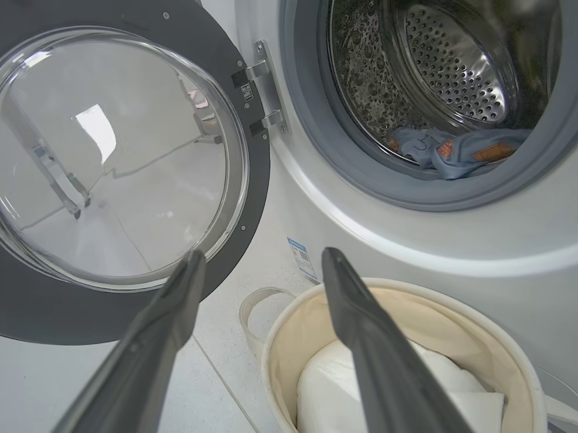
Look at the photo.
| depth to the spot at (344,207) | 499 millimeters |
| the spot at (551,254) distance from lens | 291 millimeters |
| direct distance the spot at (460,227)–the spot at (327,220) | 211 millimeters |
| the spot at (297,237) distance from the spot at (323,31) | 396 millimeters |
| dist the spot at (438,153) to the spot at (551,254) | 168 millimeters |
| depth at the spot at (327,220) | 525 millimeters |
